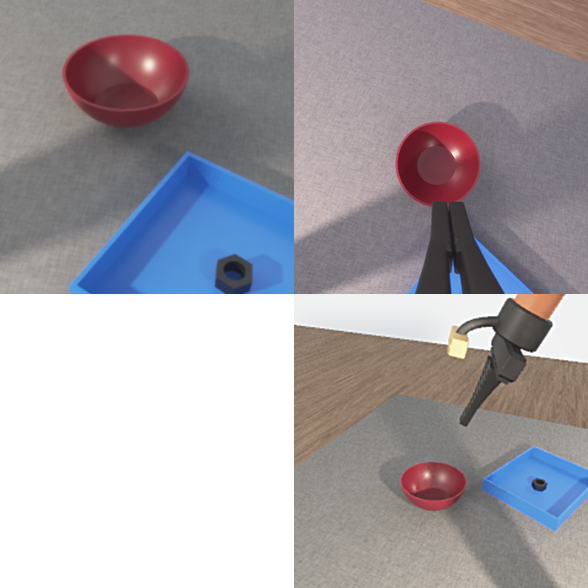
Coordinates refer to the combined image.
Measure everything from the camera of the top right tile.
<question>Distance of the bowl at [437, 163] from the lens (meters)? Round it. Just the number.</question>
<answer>0.28</answer>
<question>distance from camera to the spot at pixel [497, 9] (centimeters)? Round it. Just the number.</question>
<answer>138</answer>
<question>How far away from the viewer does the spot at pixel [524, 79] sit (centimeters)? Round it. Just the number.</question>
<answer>33</answer>
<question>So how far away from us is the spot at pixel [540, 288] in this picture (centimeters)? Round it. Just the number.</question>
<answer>27</answer>
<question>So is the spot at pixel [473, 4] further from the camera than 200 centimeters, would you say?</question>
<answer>No.</answer>
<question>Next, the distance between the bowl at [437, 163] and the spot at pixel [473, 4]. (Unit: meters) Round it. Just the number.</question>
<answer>1.63</answer>
